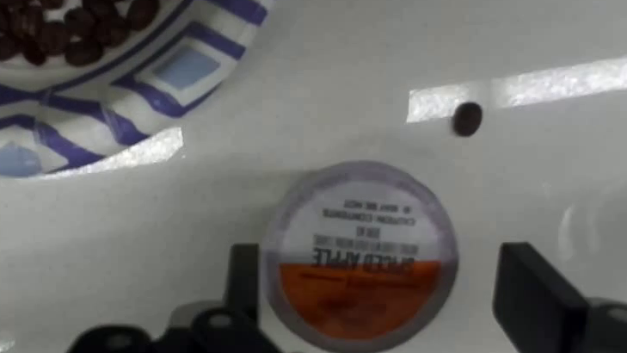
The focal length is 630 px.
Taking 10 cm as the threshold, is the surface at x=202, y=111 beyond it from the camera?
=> yes
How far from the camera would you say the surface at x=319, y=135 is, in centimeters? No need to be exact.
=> 20 cm
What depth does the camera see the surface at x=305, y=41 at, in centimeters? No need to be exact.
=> 19 cm
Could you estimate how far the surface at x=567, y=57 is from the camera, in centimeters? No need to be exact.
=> 20 cm
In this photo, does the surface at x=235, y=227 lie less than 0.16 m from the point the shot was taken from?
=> no
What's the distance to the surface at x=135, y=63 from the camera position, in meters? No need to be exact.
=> 0.17 m
